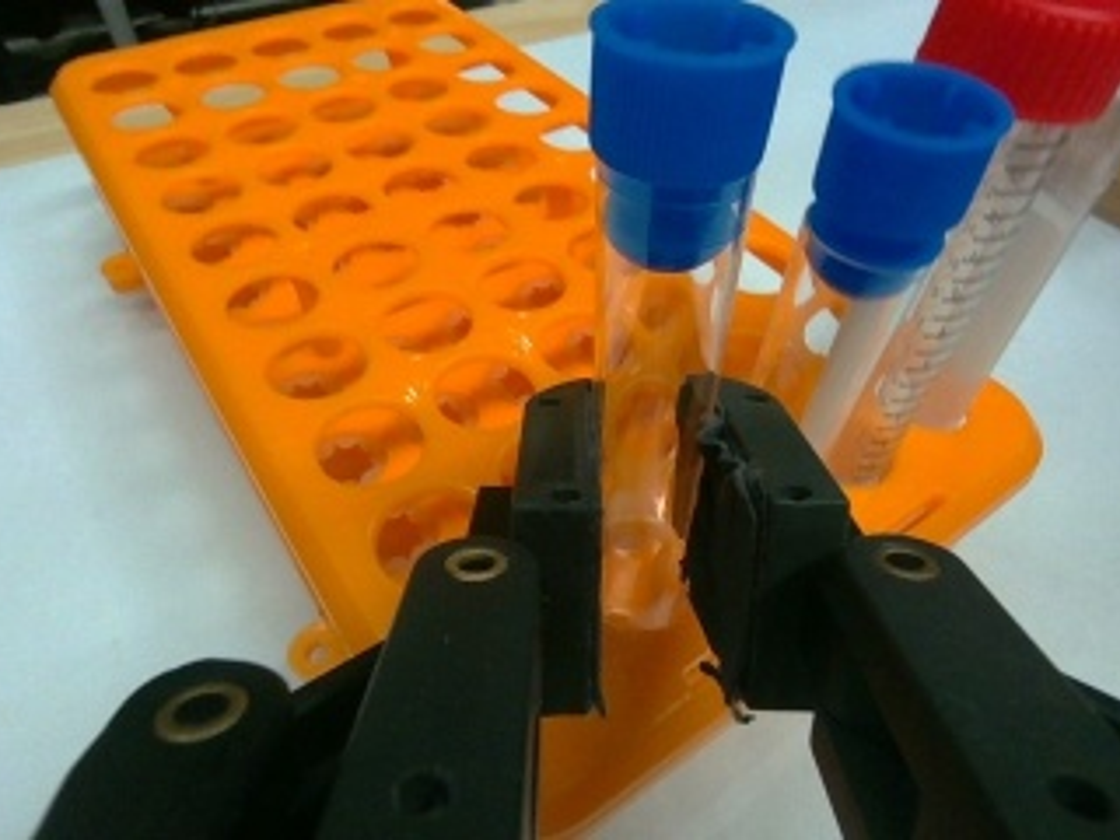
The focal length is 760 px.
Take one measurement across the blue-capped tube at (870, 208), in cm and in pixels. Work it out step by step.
Real span ≈ 3.8 cm
Opposite edges: (776, 393), (943, 66)
Apparent span = √((943 - 776)² + (393 - 66)²) = 367 px
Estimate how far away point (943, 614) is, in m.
0.064
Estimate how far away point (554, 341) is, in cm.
14.9
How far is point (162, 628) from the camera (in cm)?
15.6
